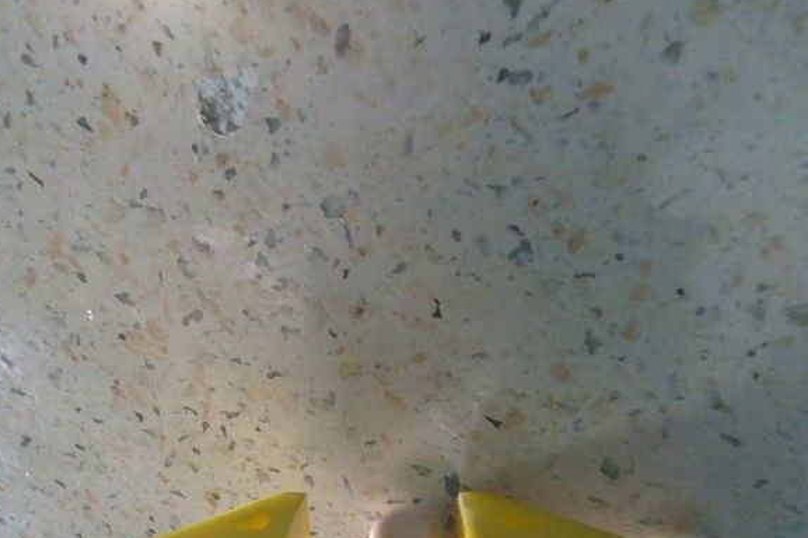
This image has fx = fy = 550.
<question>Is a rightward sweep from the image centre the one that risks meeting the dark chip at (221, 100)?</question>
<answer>no</answer>
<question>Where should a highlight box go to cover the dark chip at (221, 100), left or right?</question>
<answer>left</answer>
